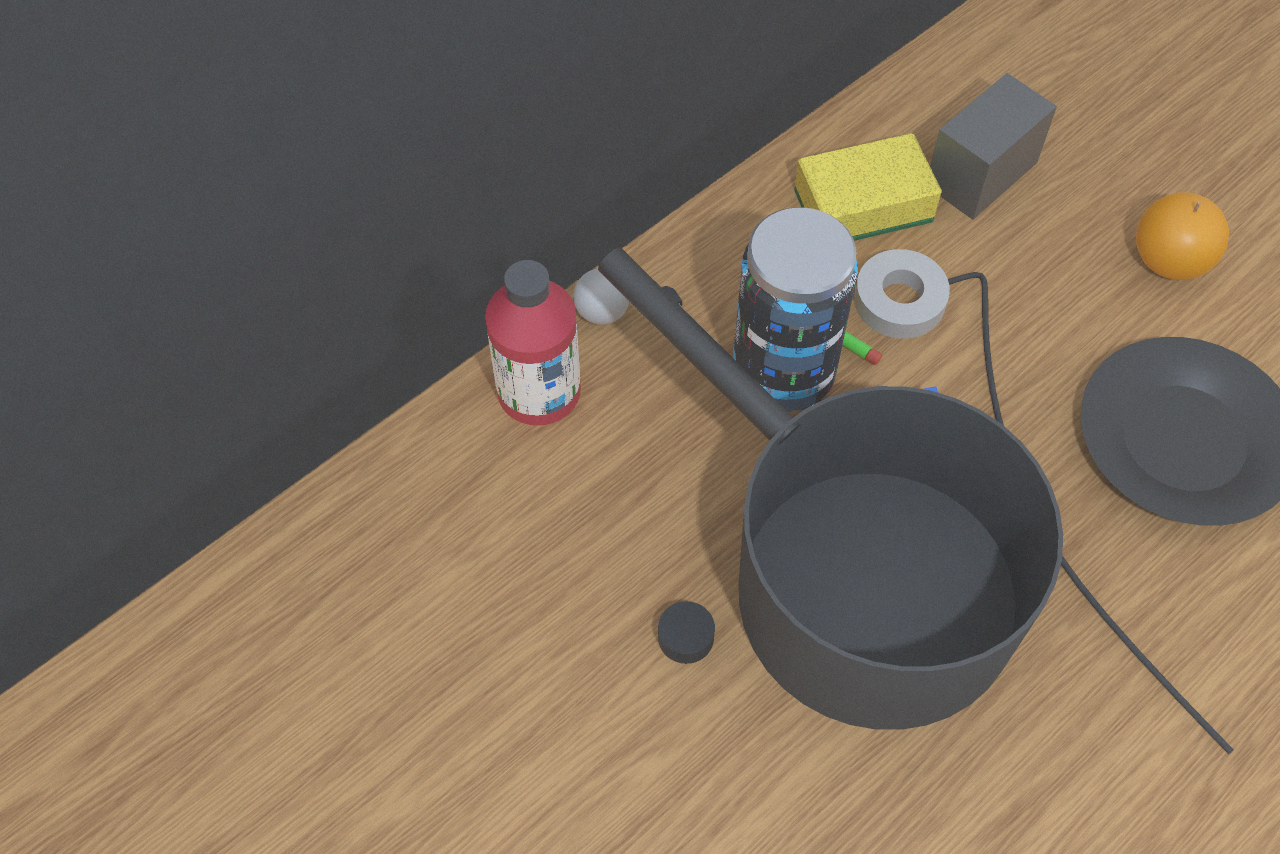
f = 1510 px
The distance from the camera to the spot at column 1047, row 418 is 112.3 centimetres.
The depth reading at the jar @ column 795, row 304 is 100.7 centimetres.
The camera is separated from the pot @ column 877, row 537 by 106.9 centimetres.
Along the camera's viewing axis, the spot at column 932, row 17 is 198.9 centimetres out.
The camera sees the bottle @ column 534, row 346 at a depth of 103.2 centimetres.
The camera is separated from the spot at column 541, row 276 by 101.3 centimetres.
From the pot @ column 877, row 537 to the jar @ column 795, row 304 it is 18.3 centimetres.
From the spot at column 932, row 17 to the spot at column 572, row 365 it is 112.2 centimetres.
